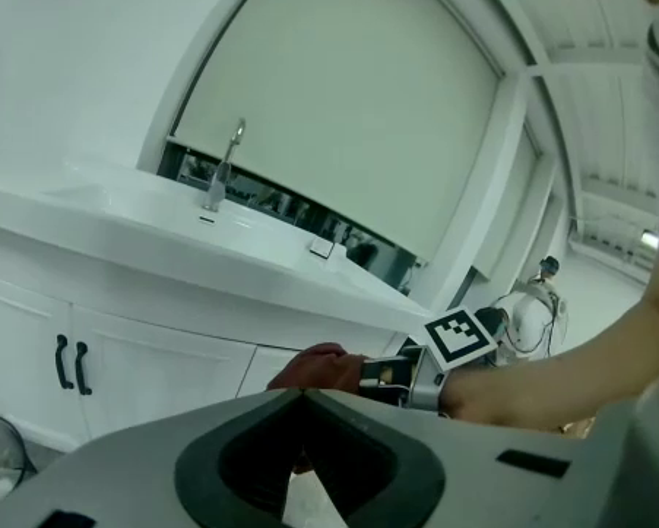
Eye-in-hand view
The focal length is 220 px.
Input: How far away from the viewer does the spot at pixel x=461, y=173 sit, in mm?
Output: It's 1228 millimeters away.
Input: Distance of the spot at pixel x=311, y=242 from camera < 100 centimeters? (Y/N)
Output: Y
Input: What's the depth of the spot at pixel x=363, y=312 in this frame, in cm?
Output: 33.0 centimeters from the camera.
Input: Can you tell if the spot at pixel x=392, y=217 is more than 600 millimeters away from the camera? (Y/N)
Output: Y
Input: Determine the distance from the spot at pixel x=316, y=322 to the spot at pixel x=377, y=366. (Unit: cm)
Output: 13.7 centimeters
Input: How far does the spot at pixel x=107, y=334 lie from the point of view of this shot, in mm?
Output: The camera is 199 millimeters from the spot at pixel x=107, y=334.
